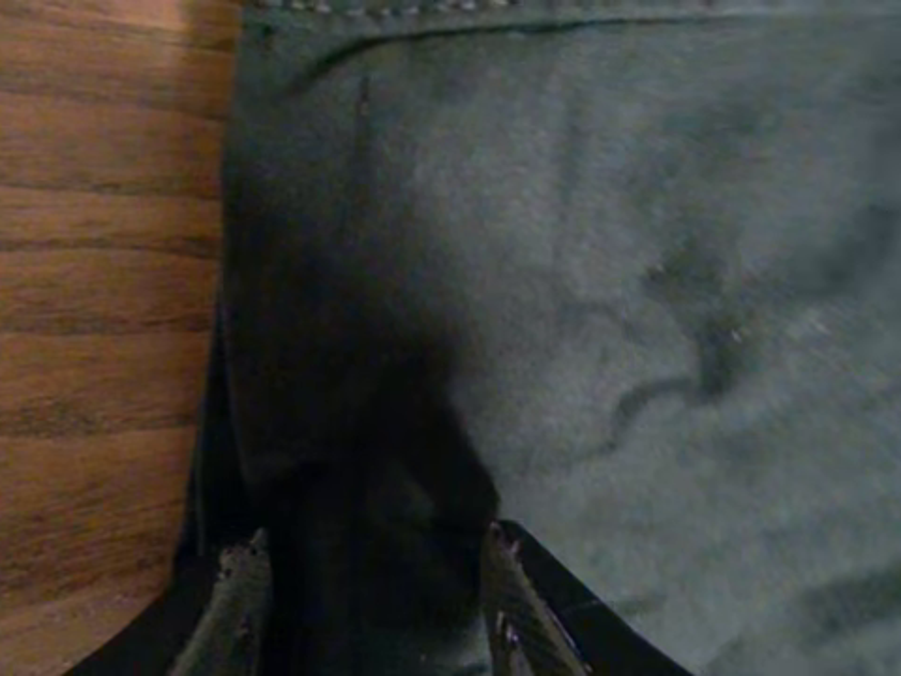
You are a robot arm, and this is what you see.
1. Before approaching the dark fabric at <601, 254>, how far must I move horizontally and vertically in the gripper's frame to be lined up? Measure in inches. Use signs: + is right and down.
1.7, -1.4
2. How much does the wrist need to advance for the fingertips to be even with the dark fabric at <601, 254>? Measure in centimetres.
4.2
